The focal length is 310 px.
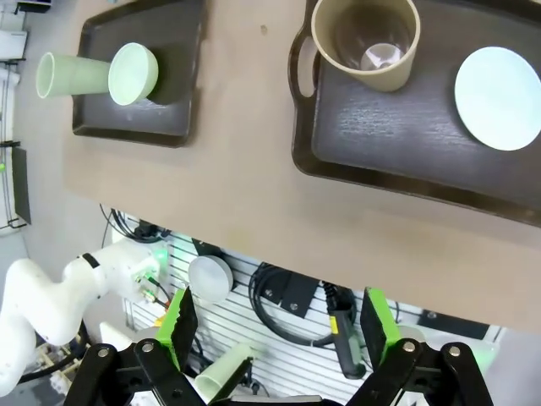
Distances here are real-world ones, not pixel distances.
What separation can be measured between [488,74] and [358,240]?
274 millimetres

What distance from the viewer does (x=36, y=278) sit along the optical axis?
509mm

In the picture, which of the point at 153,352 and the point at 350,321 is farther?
the point at 350,321

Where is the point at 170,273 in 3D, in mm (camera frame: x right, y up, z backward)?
(-275, -176, -796)

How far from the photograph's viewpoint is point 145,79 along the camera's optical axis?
43.9 cm

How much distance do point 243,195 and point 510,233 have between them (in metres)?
0.396

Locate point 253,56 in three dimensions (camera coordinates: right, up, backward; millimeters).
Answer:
(-27, 226, -418)

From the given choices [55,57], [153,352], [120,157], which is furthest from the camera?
[120,157]

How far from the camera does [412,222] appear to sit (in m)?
0.377

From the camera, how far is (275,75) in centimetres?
41.1

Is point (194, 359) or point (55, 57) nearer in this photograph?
point (55, 57)

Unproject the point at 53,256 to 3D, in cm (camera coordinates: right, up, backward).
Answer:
(-235.2, -51.5, -271.3)

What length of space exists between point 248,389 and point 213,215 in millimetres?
499

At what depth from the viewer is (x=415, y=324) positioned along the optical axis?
0.542 meters

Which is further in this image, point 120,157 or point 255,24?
point 120,157

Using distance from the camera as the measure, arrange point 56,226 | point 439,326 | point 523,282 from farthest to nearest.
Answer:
1. point 56,226
2. point 439,326
3. point 523,282

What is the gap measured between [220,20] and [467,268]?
52.3 centimetres

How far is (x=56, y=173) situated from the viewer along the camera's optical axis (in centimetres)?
232.1

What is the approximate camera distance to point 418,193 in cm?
34.7

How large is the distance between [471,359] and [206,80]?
1.610 ft

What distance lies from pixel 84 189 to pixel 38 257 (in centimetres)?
336.4

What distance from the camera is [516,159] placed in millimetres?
295

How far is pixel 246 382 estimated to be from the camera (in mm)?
700
